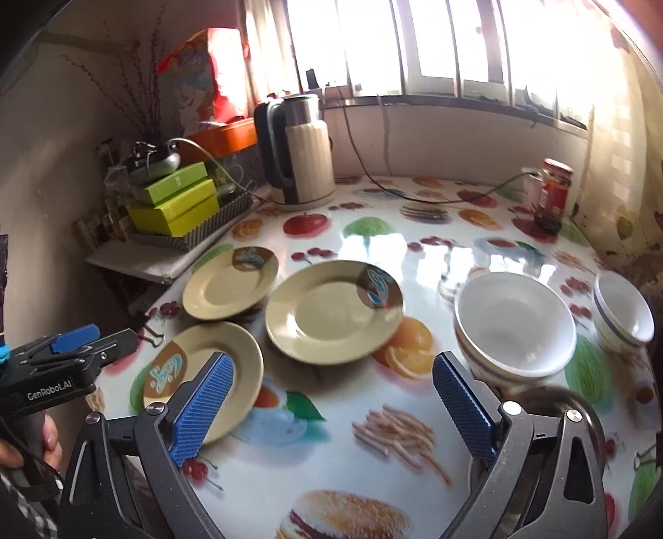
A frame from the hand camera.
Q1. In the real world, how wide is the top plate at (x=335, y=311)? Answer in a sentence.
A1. The top plate at (x=335, y=311) is approximately 5.7 inches in width.

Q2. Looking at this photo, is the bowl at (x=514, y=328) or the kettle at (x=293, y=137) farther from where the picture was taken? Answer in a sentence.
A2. Ranking the bowl at (x=514, y=328) and the kettle at (x=293, y=137) by depth, the farther comes out as the kettle.

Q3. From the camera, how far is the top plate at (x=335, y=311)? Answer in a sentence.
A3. The scene depth at the top plate at (x=335, y=311) is 10.8 inches.

